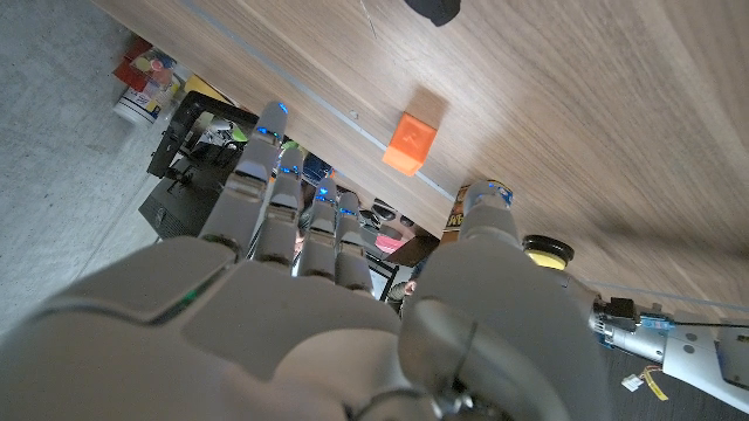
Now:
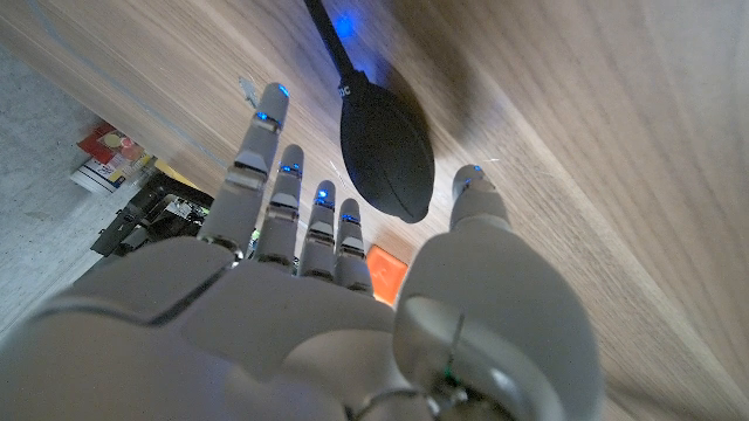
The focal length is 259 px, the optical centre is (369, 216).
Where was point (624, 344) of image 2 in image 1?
[651, 161]
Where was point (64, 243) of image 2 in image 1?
[122, 177]
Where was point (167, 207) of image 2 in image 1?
[202, 138]
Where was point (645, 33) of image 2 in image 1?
out of view
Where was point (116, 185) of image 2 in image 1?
[154, 115]
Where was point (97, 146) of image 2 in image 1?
[131, 73]
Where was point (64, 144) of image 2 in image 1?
[102, 73]
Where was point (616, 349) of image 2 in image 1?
[642, 172]
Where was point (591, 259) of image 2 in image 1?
[626, 43]
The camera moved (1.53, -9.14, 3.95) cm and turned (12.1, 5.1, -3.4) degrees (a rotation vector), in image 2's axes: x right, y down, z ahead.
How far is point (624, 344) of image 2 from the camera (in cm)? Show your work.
In image 1: (651, 161)
Lens distortion: small, but non-square pixels can throw off triangulation
Estimated depth ≈ 25.3 cm
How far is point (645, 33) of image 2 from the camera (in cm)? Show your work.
In image 1: out of view, so can't triangulate
Estimated depth ≈ 9.1 cm
